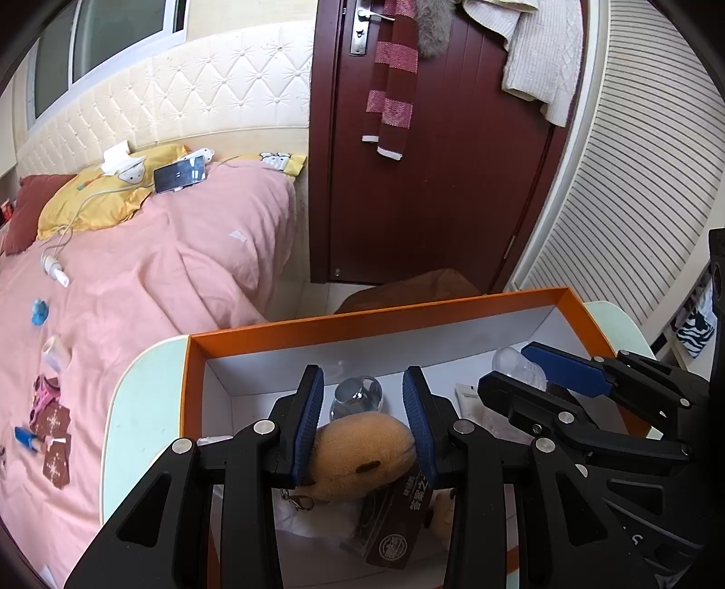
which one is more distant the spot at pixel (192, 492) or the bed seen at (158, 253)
Looks like the bed seen at (158, 253).
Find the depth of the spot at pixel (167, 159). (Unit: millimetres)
Looks like 583 millimetres.
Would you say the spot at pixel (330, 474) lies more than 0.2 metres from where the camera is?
No
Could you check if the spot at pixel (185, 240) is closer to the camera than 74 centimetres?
Yes
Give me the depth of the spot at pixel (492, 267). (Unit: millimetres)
Estimated at 1001 millimetres.
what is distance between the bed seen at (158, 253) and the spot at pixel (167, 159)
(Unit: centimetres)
~43.8 centimetres
